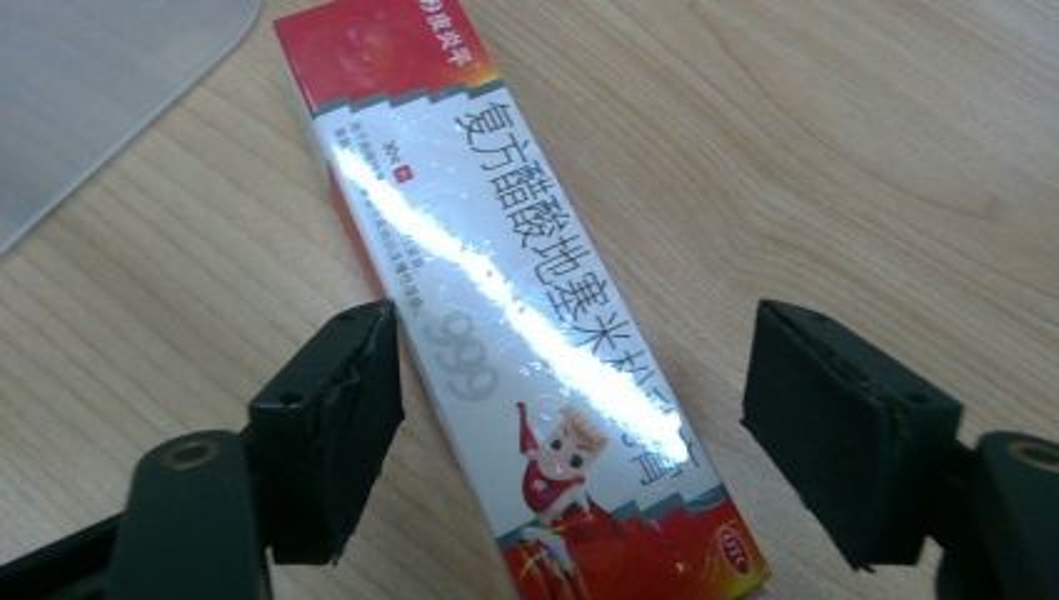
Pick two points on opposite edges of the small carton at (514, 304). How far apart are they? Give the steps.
True size ≈ 3.8 cm
Edge pixels: (415, 358), (598, 260)
Size in pixels = √((598 − 415)² + (358 − 260)²) = 208 px
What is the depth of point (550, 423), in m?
0.095
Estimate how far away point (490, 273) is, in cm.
10.2
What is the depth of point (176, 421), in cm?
11.4
